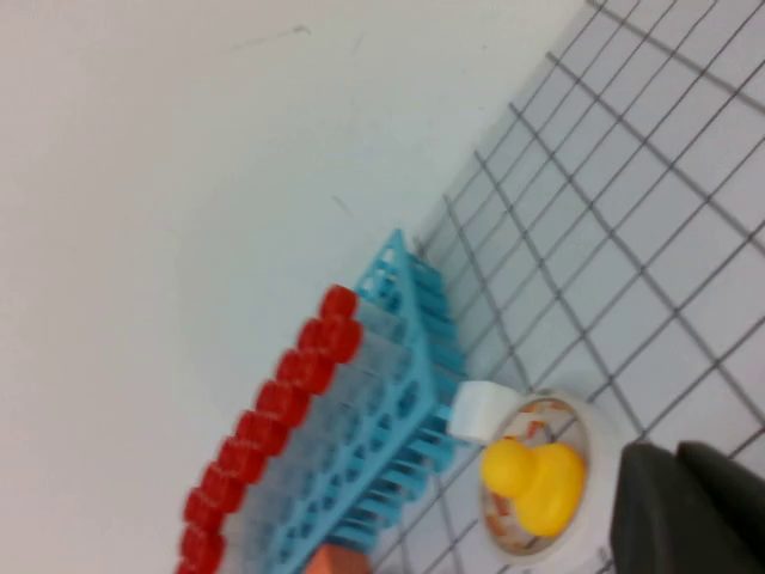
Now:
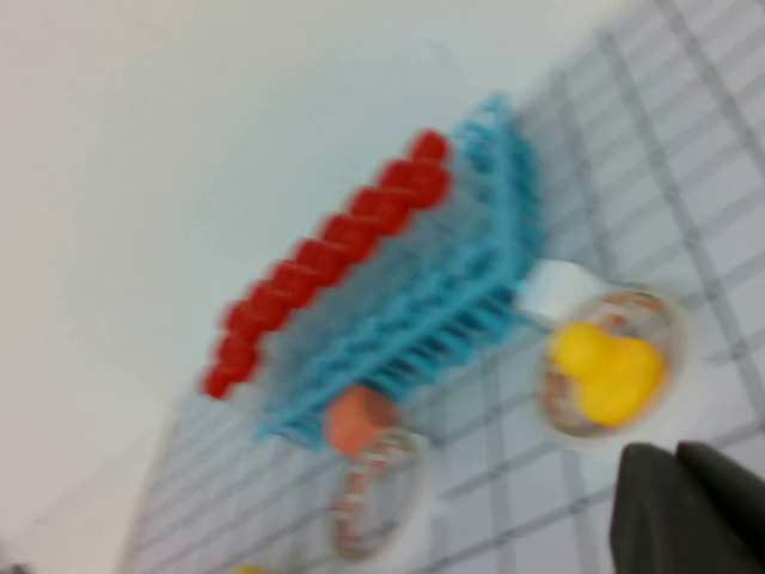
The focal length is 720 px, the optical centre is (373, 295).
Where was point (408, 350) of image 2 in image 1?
[362, 498]
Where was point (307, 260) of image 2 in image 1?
[248, 434]
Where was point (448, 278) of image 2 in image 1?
[382, 418]
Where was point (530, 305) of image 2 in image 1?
[456, 430]
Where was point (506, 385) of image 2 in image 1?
[460, 513]
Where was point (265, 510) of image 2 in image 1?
out of view
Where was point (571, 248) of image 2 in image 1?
[489, 361]
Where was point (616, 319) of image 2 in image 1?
[535, 427]
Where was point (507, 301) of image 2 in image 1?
[441, 428]
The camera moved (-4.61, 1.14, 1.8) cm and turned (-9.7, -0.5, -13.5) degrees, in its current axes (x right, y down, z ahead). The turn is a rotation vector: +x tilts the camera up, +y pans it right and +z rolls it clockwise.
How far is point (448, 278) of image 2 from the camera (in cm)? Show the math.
In image 1: (382, 418)
Lens distortion: small
With the camera's turn undone = (382, 418) rotated by (9.7, 0.5, 13.5) degrees = (374, 295)
Disparity in x = 374 − 448 = -74 px
Pixels from centre = 374 − 373 = 1 px
Depth = (focal length × move right − pixels from centre × move ahead) / disparity = (720 × (-4.61) − 1 × 1.8) / (-74) = (-3319.2 − 1.8) / (-74) = -3321 / (-74) = 44.9 cm
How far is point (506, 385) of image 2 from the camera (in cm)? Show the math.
In image 1: (460, 513)
Lens distortion: small
With the camera's turn undone = (460, 513) rotated by (9.7, 0.5, 13.5) degrees = (426, 401)
Disparity in x = 426 − 506 = -80 px
Pixels from centre = 426 − 373 = 53 px
Depth = (focal length × move right − pixels from centre × move ahead) / disparity = (720 × (-4.61) − 53 × 1.8) / (-80) = (-3319.2 − 95.4) / (-80) = -3414.6 / (-80) = 42.7 cm
